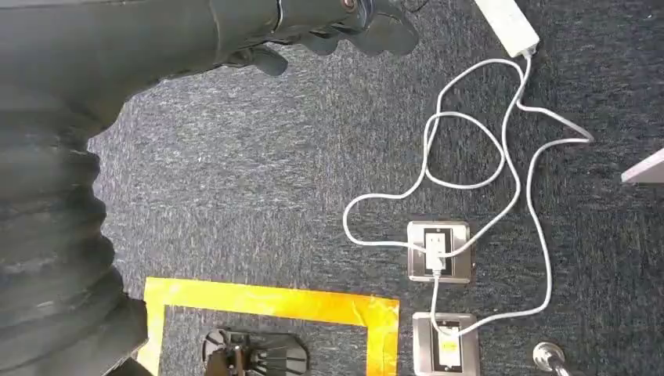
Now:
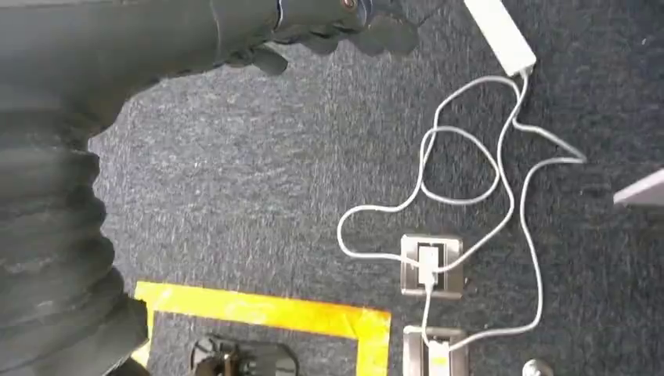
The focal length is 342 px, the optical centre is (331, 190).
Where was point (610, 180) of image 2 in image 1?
[617, 159]
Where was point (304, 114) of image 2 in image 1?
[306, 105]
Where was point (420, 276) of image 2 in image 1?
[427, 262]
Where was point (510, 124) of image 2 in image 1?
[514, 106]
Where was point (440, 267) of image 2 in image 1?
[447, 252]
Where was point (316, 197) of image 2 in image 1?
[321, 187]
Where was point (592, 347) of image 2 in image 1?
[602, 327]
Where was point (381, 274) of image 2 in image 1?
[388, 261]
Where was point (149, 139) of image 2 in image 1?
[152, 135]
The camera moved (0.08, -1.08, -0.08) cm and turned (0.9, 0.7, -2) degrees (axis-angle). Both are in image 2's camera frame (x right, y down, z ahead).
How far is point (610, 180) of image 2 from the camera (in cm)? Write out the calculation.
Same point in image 1: (617, 159)
Lens distortion: small
Without the rotation = (617, 159) rotated by (-0.9, -0.7, 2) degrees = (610, 175)
Disparity in y = 175 - 180 = -5 px, too small to triangulate
Depth by eye: about 65.9 cm
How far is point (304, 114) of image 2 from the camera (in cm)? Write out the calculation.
Same point in image 1: (306, 105)
Lens distortion: small
Without the rotation = (306, 105) rotated by (-0.9, -0.7, 2) degrees = (305, 110)
Disparity in y = 110 - 114 = -4 px, too small to triangulate
Depth by eye: about 82.3 cm
